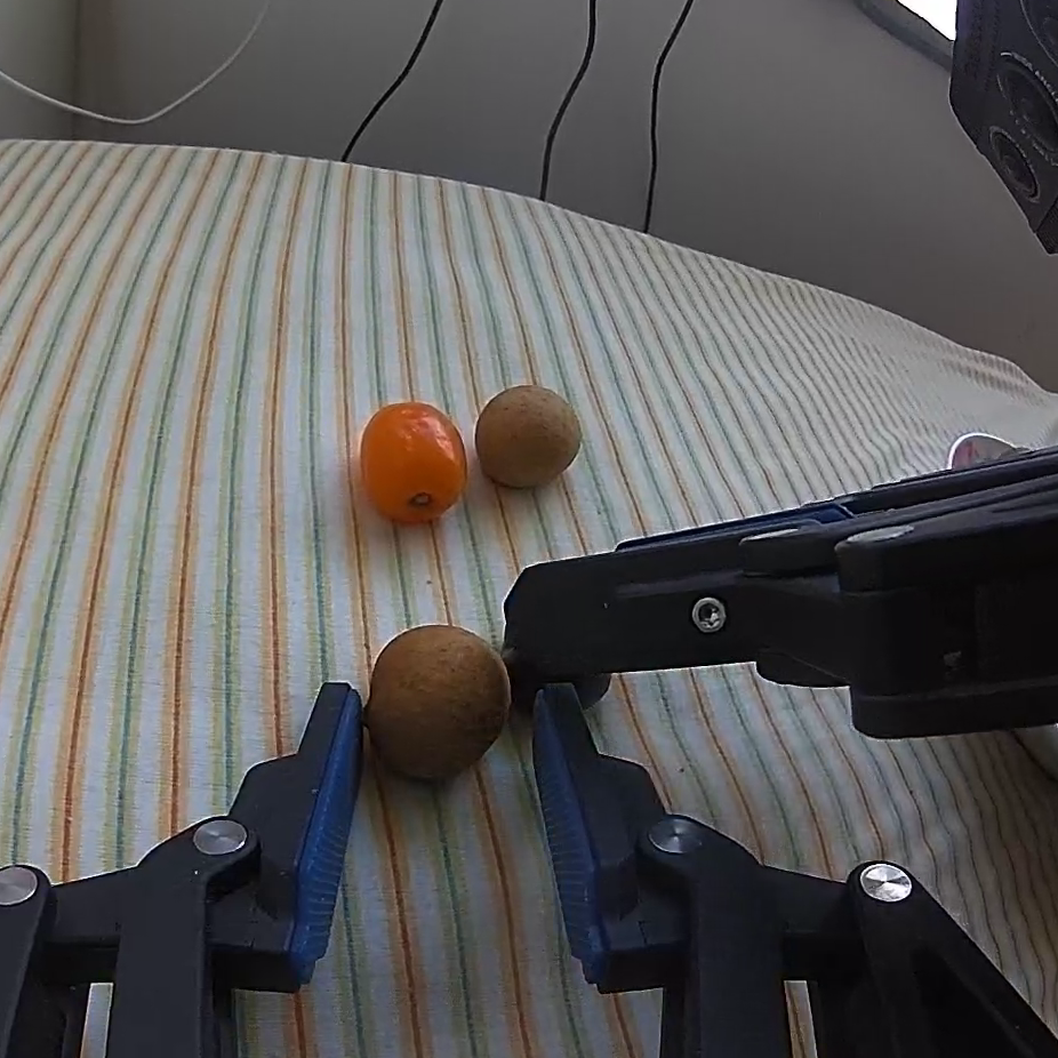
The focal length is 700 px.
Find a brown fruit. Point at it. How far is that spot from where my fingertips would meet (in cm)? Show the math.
Where the fingertips would meet: at (446, 705), depth ≈ 13.1 cm
Brown fruit: at (439, 694), depth ≈ 11.2 cm
Forward = object depth - fingertip depth = 11.2 - 13.1 = -1.9 cm
Right of the fingertips ≈ -0.1 cm
Down from the fingertips ≈ -0.7 cm
Distance = √(forward² + right² + down²) = √((-1.9)² + (-0.1)² + (-0.7)²) = 2.0 cm
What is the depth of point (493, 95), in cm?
37.0
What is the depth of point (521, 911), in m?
0.108
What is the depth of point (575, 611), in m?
0.107
